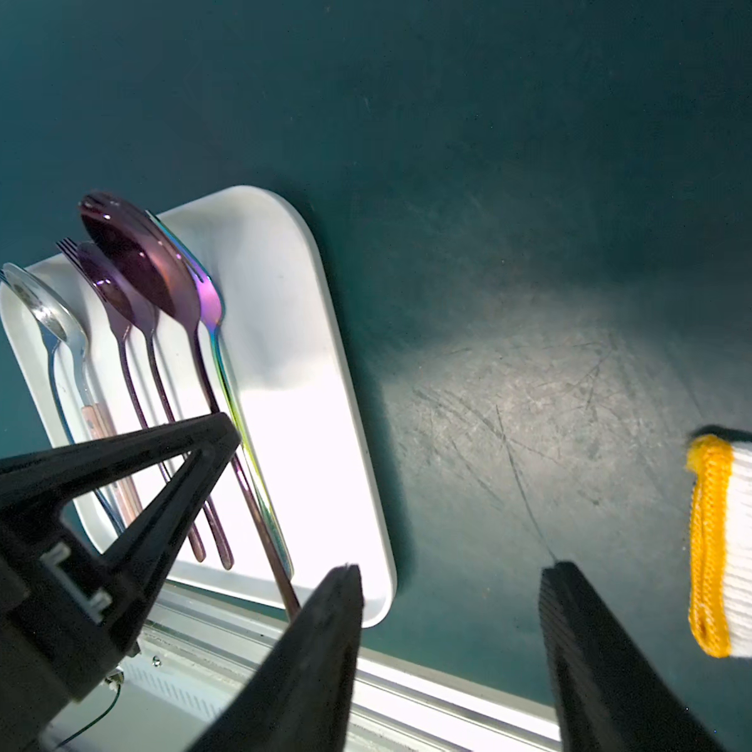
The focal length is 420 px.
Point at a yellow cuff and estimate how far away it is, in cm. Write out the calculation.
Pixel: (708, 460)
Edge pixels: (709, 435), (709, 655)
Apparent size = 655 - 435 = 220 px
Real size ≈ 7.7 cm
Distance = focal length × real size / apparent size = 420 × 7.7 / 220 = 14.7 cm
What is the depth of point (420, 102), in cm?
15.9
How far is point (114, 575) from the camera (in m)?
0.136
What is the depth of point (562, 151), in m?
0.143
